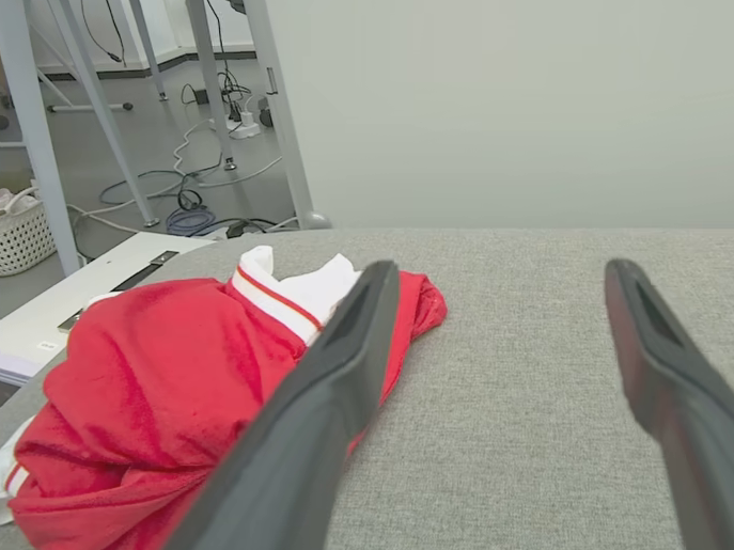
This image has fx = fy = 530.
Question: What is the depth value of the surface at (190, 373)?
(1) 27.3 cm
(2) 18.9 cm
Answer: 1

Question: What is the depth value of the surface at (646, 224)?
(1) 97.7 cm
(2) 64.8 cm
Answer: 2

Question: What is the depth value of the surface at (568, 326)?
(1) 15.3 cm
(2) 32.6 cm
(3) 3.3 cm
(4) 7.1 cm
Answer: 2

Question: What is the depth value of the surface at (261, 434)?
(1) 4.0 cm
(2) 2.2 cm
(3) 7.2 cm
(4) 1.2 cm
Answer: 3

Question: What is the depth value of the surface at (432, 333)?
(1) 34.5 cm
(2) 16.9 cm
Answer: 1

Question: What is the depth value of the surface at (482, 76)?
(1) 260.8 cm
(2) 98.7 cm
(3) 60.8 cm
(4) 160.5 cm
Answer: 3

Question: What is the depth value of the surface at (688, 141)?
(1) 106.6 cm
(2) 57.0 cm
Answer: 2

